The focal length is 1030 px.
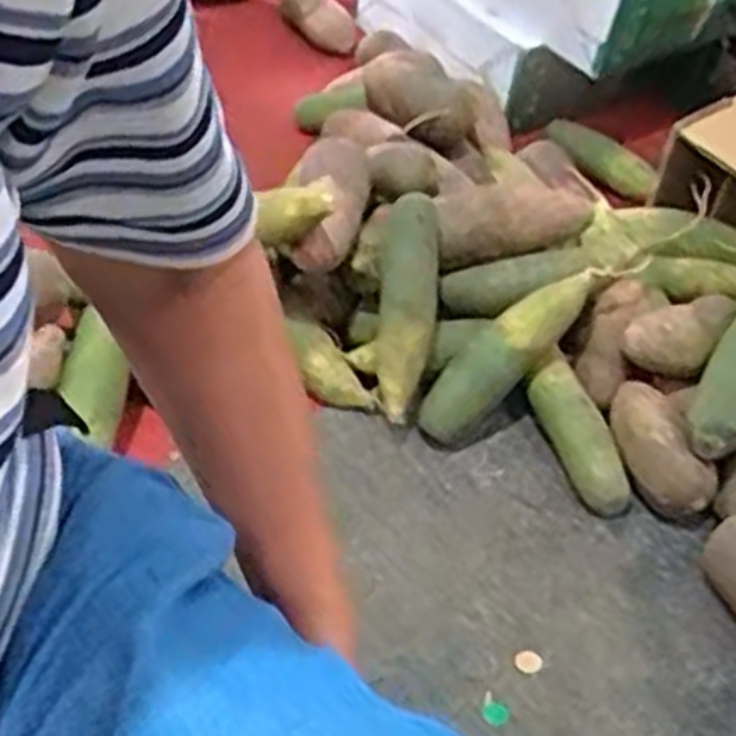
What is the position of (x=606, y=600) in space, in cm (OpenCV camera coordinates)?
(19.7, 19.3, 85.0)

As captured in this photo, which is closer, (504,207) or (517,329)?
(517,329)

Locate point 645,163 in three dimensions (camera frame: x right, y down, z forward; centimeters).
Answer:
(31.6, -23.3, 119.3)

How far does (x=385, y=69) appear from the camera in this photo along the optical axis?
4.004 ft

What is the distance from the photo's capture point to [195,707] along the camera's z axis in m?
0.294

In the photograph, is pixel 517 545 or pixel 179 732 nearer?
pixel 179 732

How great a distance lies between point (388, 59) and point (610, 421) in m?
0.538

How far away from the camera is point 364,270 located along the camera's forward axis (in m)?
0.985

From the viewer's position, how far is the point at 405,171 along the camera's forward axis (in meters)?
1.011

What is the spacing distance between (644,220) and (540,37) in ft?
0.869

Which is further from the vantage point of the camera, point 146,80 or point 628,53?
point 628,53

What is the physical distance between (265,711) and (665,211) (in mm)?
905

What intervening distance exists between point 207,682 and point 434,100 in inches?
40.59

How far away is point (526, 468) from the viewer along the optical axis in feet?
3.095

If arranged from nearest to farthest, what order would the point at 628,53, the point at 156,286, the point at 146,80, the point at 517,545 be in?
the point at 146,80, the point at 156,286, the point at 517,545, the point at 628,53

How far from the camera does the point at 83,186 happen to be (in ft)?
0.996

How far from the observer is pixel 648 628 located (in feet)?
2.726

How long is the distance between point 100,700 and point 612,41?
3.355ft

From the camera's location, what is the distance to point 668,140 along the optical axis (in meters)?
1.104

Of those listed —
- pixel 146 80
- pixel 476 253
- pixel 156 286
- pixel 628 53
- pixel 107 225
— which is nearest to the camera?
pixel 146 80

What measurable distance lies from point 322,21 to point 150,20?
4.251 ft

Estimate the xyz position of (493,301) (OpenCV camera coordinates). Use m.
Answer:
(0.118, -0.062, 0.978)

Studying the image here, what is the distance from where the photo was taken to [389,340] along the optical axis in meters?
0.918
